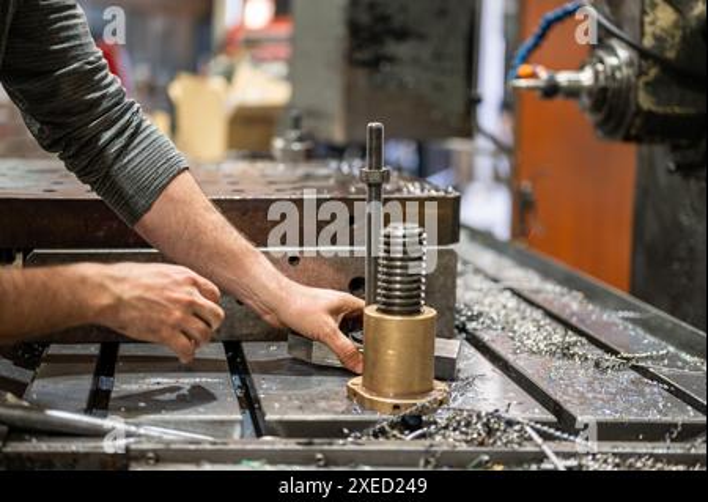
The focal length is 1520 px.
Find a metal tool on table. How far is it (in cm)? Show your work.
Location: (400, 331)
Opposite edges: (395, 413), (405, 224)
Span in the image = √((405 - 395)² + (413 - 224)²) = 189 px
Real span ≈ 20.1 cm
Depth = focal length × real span / span in the image = 1520 × 20.1 / 189 = 161.7 cm
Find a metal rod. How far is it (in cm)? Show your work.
Location: (375, 203)
Opposite edges: (372, 304), (376, 123)
Span in the image = √((376 - 372)² + (304 - 123)²) = 181 px
Real span ≈ 19.9 cm
Depth = focal length × real span / span in the image = 1520 × 19.9 / 181 = 167.1 cm
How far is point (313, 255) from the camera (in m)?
1.927
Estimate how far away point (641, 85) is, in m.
2.286
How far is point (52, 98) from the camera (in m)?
1.828
